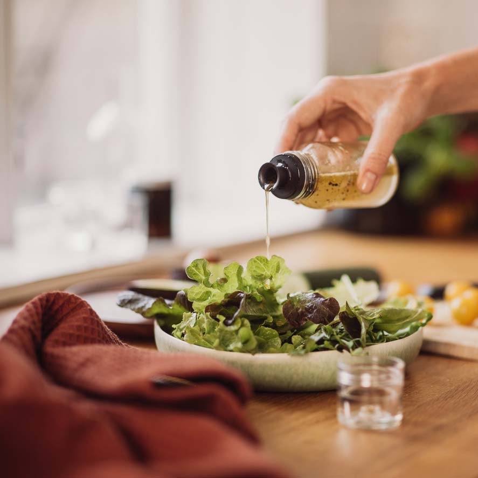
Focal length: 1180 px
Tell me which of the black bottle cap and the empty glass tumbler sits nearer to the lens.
The empty glass tumbler.
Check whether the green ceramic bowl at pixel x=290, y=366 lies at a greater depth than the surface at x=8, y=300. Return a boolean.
False
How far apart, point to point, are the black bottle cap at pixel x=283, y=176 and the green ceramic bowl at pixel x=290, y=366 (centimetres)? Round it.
~18 cm.
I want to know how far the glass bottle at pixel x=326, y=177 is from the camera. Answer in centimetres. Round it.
~107 cm.
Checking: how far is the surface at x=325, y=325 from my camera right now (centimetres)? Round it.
~94 cm.
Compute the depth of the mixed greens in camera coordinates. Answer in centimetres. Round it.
~95 cm.
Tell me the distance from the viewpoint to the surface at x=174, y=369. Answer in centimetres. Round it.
~81 cm.
